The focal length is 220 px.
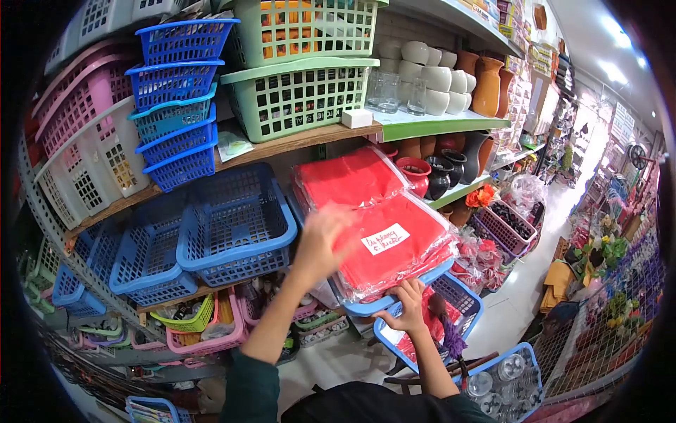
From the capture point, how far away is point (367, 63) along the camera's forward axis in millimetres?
338

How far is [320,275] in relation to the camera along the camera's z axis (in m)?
0.340

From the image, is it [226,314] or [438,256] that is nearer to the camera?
[438,256]

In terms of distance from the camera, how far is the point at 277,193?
599mm

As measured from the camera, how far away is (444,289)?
0.842 meters

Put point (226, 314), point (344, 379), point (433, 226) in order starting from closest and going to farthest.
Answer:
point (433, 226) < point (226, 314) < point (344, 379)

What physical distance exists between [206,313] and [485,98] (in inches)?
50.88

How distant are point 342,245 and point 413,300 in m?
0.174

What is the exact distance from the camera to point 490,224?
1119 mm

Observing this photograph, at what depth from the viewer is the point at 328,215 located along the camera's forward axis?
1.247ft

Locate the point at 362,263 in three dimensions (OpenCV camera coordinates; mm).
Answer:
(35, 94, 368)

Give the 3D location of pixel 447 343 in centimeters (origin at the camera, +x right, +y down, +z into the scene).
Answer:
(35.6, 45.4, 56.9)

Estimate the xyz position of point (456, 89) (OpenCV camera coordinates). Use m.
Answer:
(0.384, -0.406, 0.574)

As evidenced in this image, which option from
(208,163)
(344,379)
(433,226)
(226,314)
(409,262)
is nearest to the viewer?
(208,163)

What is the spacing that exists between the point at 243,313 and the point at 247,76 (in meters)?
0.805

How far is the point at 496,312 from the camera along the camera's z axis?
49.76 inches

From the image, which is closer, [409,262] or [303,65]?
[303,65]

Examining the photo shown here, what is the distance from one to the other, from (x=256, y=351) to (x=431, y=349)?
35.6 cm

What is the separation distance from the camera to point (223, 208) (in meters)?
0.712

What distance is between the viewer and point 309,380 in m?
1.100

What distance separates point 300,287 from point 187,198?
0.595 meters

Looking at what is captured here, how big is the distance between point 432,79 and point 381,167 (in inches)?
12.97

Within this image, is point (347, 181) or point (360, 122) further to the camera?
point (347, 181)
